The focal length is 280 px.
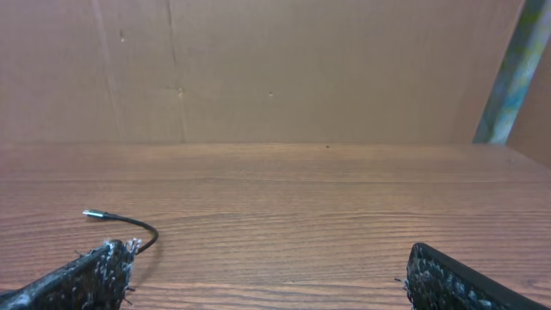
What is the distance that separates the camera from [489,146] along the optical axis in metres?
0.614

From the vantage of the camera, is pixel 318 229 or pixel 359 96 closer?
pixel 318 229

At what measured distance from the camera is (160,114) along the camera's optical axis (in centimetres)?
60.9

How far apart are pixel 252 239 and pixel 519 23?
64.4 centimetres

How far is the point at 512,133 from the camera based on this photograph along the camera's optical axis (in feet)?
2.017

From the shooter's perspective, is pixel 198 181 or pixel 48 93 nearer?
pixel 198 181

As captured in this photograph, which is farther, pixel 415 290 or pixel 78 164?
pixel 78 164

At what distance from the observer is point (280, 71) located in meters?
0.574

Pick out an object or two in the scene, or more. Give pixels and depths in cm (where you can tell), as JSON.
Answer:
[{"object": "vertical post", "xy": [512, 72], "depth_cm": 57.5}, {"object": "cables", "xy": [148, 226]}, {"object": "plain brown wall", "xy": [301, 69], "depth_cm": 57.1}]

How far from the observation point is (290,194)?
0.450 m

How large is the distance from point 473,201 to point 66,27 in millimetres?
790

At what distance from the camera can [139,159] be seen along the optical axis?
55.8 centimetres

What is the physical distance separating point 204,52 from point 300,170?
30.3 centimetres

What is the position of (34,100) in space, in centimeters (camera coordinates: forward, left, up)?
(59.5, 51.2, 11.5)

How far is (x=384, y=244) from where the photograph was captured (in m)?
0.350

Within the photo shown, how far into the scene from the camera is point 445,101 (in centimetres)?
59.9

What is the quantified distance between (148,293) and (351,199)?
303 mm

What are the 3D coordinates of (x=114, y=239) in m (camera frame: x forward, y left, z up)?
(0.357, 0.203, -0.111)
